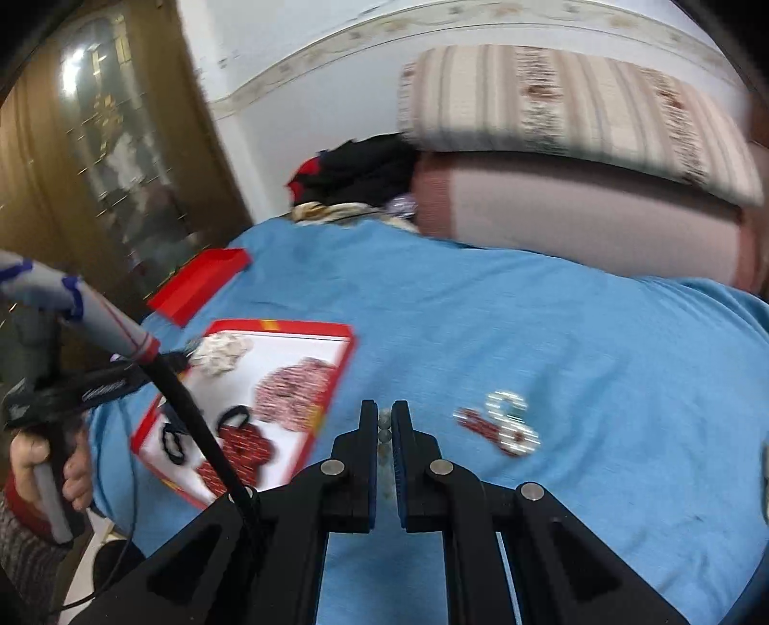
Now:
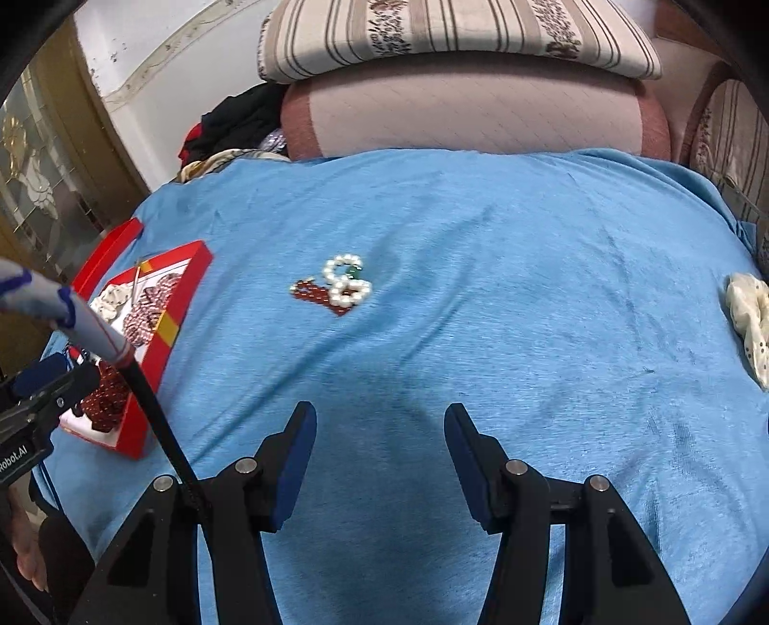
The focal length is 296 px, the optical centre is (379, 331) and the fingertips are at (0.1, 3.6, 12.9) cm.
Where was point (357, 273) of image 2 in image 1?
[522, 417]
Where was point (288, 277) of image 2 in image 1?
[452, 401]
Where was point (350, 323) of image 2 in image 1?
[522, 473]
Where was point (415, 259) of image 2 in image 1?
[570, 415]
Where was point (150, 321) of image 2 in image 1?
[296, 411]
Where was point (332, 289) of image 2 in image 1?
[502, 431]
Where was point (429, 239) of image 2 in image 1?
[579, 393]
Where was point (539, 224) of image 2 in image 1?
[654, 381]
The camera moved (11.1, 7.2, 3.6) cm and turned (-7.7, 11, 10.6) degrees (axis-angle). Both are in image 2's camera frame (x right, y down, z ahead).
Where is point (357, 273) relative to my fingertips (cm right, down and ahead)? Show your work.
Match in image 1: (522, 417)
Lens distortion: too large to triangulate
Depth ≈ 24.4 cm
Right of the camera = (x - centre x) · depth / focal length = (357 - 379) · 24.4 / 296 = -1.8 cm
Down from the camera = (y - centre y) · depth / focal length = (273 - 331) · 24.4 / 296 = -4.8 cm
From the fingertips = (right, down, depth) - fingertips = (-1.8, -4.8, 24.4) - (0.1, 3.6, 12.9) = (-1.9, -8.4, 11.5) cm
Would the fingertips close on that exact spot? no
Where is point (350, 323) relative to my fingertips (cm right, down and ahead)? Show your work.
Match in image 1: (522, 473)
Lens distortion: too large to triangulate
Depth ≈ 20.2 cm
Right of the camera = (x - centre x) · depth / focal length = (350 - 379) · 20.2 / 296 = -2.0 cm
Down from the camera = (y - centre y) · depth / focal length = (323 - 331) · 20.2 / 296 = -0.5 cm
From the fingertips = (right, down, depth) - fingertips = (-2.0, -0.5, 20.2) - (0.1, 3.6, 12.9) = (-2.1, -4.1, 7.3) cm
Would the fingertips close on that exact spot? no
